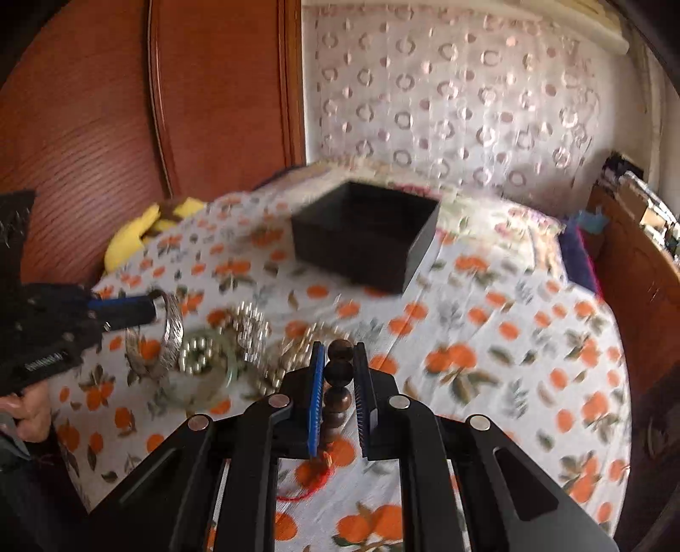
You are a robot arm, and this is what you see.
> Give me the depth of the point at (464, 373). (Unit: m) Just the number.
0.18
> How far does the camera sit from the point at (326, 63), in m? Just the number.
1.58
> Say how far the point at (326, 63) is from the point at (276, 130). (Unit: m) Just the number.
1.17
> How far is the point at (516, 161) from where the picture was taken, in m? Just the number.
1.44
